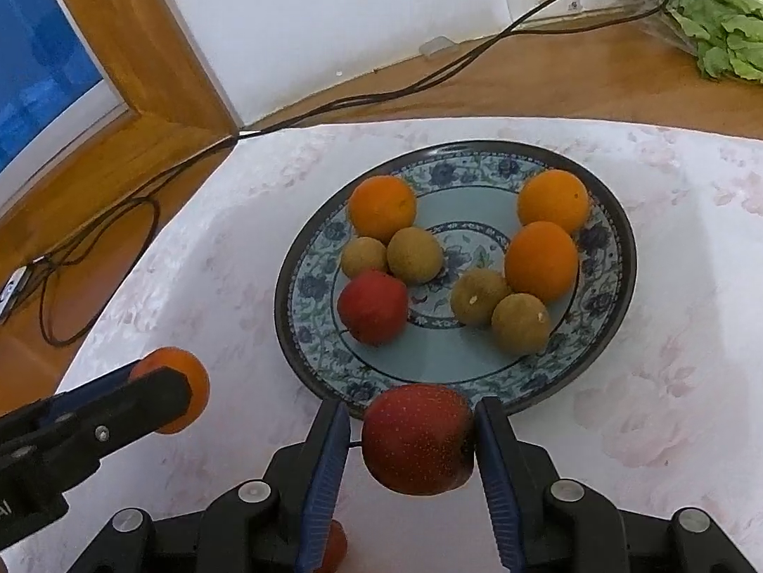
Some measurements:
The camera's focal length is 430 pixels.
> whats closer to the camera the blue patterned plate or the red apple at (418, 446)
red apple
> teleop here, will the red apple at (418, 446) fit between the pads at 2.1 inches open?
Yes
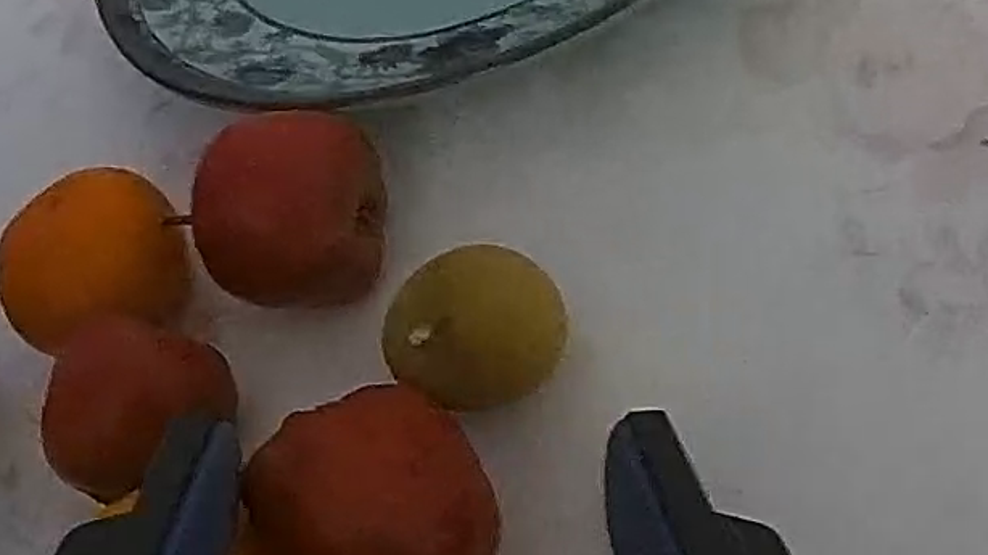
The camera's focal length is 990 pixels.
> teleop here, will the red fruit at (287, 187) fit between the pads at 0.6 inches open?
No
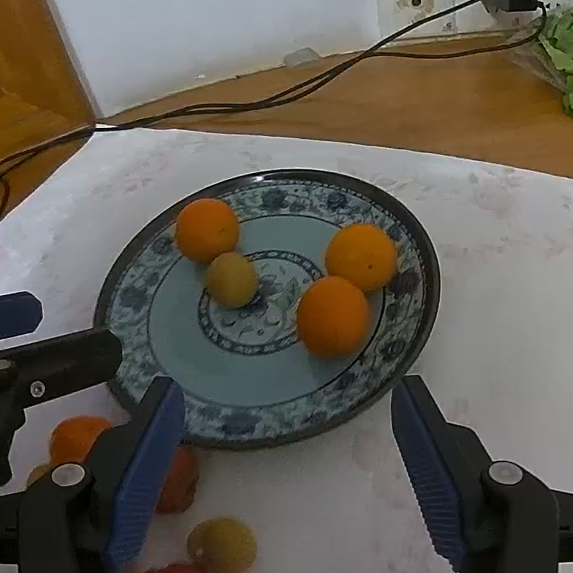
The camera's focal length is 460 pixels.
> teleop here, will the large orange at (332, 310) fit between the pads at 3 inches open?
Yes
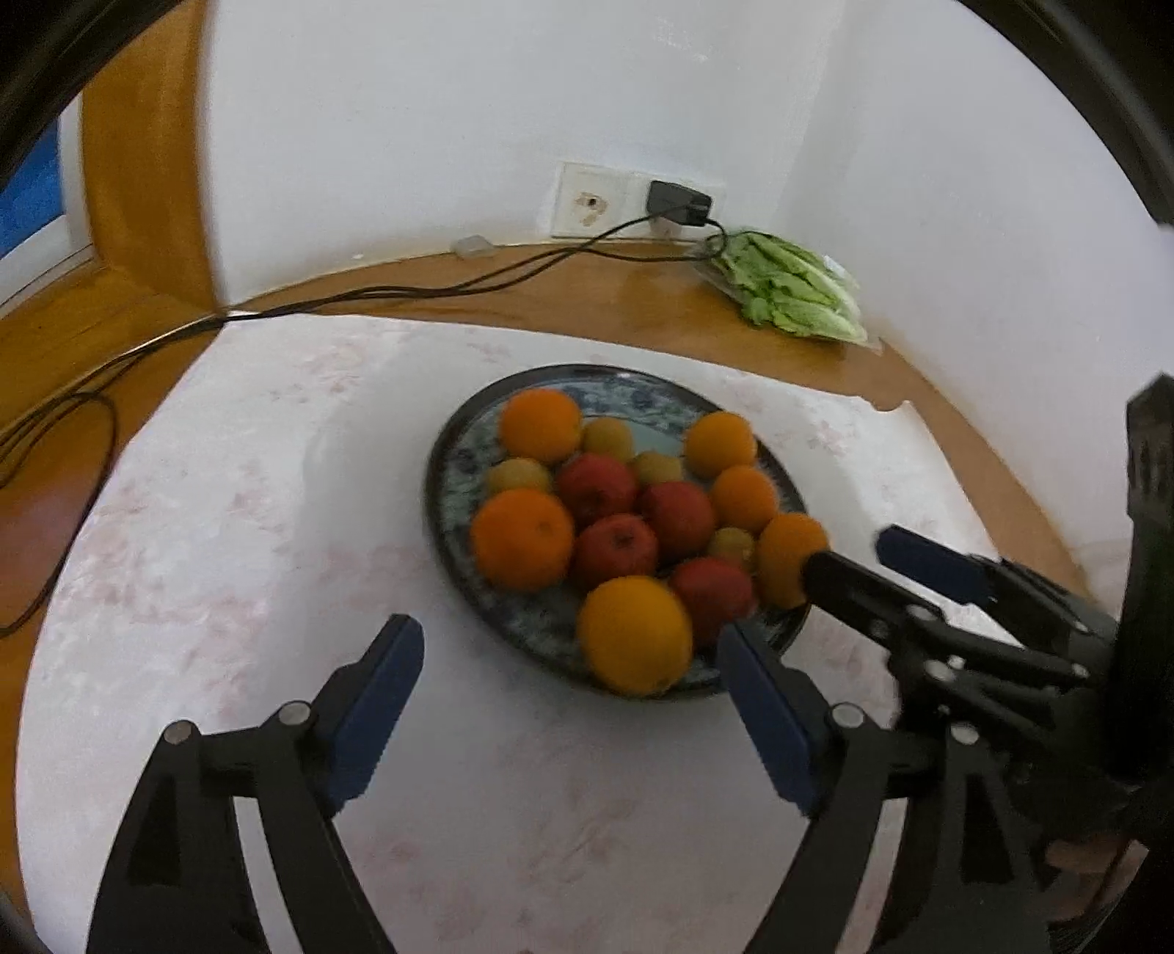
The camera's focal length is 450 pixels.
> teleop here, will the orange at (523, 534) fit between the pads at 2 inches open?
Yes
